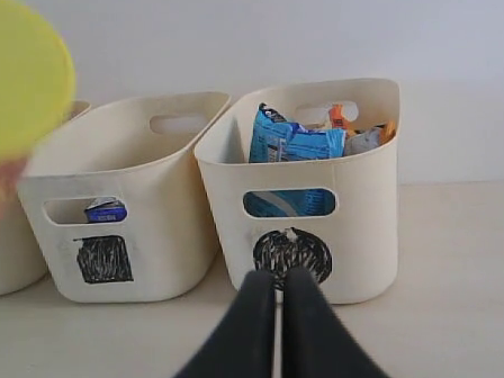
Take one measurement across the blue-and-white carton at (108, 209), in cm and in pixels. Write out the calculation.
Actual size ≈ 3.8 cm
Endpoints: (84, 209), (125, 209)
Apparent size = 125 − 84 = 41 px
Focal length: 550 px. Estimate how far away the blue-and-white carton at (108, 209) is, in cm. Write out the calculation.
Depth = focal length × actual size / apparent size = 550 × 3.8 / 41 = 51.0 cm
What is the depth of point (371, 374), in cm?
7.8
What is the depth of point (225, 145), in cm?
56.2
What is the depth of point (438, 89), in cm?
63.9
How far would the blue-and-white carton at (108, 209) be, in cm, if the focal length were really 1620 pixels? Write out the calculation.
Depth = focal length × actual size / apparent size = 1620 × 3.8 / 41 = 150.1 cm
